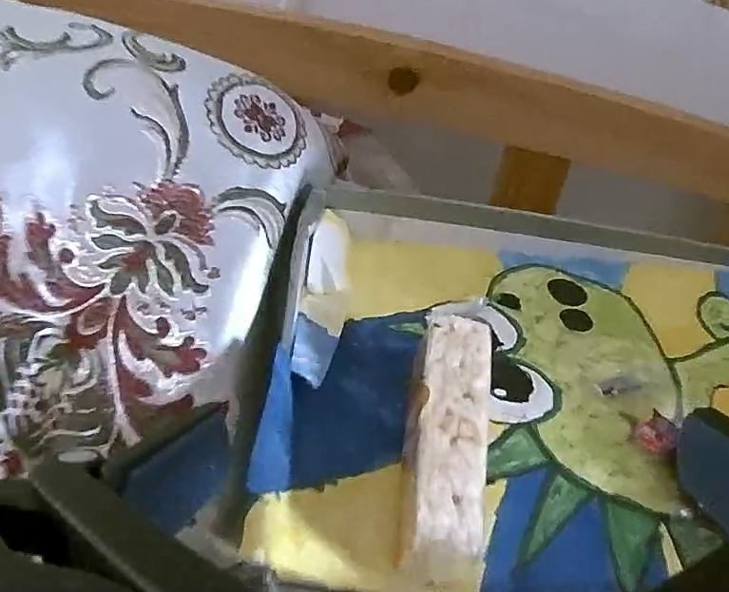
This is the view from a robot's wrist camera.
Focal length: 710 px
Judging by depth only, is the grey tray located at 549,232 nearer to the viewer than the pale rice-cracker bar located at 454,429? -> Nope.
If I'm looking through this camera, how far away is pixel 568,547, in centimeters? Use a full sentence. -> From the lens, pixel 568,547 is about 27.8 centimeters away.
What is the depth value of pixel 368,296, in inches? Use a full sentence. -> The range from the camera to pixel 368,296 is 15.0 inches.
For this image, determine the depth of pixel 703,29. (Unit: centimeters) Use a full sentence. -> The range from the camera to pixel 703,29 is 47.9 centimeters.
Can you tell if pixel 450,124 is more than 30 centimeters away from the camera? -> Yep.
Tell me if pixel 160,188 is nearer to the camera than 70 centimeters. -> Yep.
